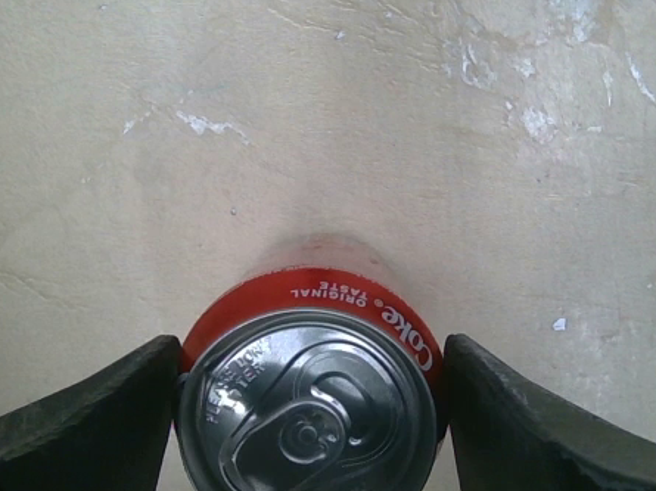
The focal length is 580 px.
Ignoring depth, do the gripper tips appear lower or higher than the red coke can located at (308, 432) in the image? higher
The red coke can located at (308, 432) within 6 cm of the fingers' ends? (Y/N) Y
